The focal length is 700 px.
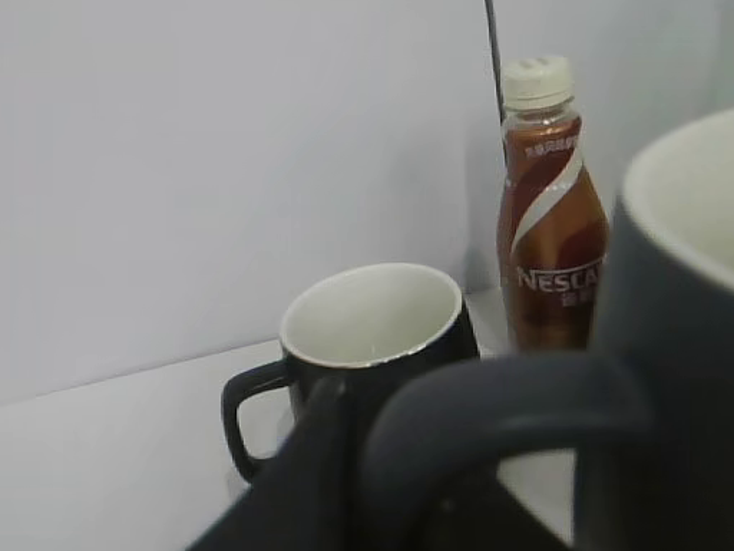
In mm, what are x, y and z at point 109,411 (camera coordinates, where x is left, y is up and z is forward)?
(155, -81, 429)

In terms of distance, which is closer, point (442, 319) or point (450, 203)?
point (442, 319)

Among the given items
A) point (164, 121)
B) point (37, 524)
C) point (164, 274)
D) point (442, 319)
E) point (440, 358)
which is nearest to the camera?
point (440, 358)

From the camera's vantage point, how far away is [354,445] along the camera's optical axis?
0.10 m

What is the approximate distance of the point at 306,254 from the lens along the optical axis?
447 millimetres

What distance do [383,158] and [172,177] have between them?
0.414 feet

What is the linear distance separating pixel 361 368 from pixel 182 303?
214mm

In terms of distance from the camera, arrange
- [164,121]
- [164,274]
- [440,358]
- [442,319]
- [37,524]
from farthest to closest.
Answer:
[164,274], [164,121], [37,524], [442,319], [440,358]

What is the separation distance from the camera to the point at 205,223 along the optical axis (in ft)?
1.40

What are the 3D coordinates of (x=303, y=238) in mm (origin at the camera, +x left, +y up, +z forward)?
(40, 23, 442)

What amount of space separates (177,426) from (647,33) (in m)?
0.36

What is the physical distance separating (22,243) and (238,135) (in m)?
0.14

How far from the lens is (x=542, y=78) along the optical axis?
324 mm

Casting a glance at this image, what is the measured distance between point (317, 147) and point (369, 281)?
117 millimetres

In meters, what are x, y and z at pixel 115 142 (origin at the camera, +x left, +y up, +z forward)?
(0.144, 0.076, 0.400)

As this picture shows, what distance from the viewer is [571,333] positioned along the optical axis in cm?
36.3

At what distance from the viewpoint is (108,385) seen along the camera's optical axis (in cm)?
45.4

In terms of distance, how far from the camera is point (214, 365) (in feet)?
1.48

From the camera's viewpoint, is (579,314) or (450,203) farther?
(450,203)

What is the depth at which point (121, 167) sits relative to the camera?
1.333 feet

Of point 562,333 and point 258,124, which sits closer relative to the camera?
point 562,333

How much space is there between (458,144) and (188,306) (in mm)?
198

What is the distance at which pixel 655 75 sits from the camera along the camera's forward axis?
1.411 ft
